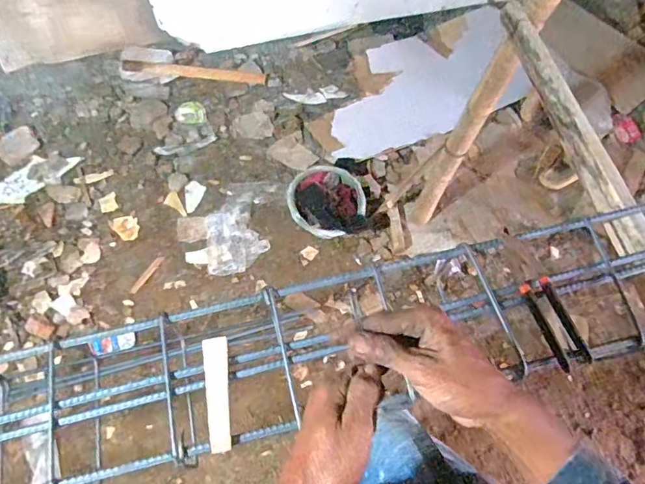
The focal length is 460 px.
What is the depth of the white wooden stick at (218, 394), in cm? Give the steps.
Edges: (214, 337), (218, 453)
Physical size ≈ 15.5 cm
Apparent size = √((218 − 214)² + (453 − 337)²) = 116 px
Distance = focal length × physical size / apparent size = 460 × 15.5 / 116 = 61.5 cm
